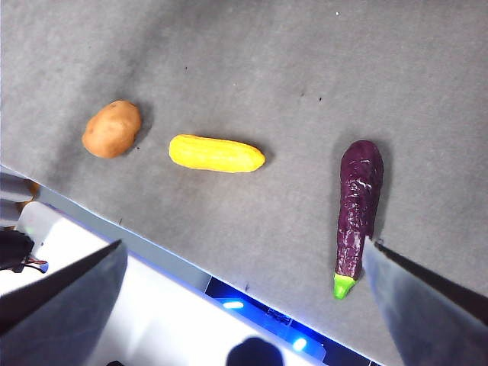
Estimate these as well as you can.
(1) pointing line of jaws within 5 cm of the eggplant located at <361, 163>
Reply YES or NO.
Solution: NO
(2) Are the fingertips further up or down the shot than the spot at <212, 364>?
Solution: up
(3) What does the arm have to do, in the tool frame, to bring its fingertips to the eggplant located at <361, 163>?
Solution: right 11.6 cm / down 3.8 cm / forward 22.3 cm
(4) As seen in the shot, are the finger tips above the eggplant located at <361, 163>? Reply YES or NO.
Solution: NO
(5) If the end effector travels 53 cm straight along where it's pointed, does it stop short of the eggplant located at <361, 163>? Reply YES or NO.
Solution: NO
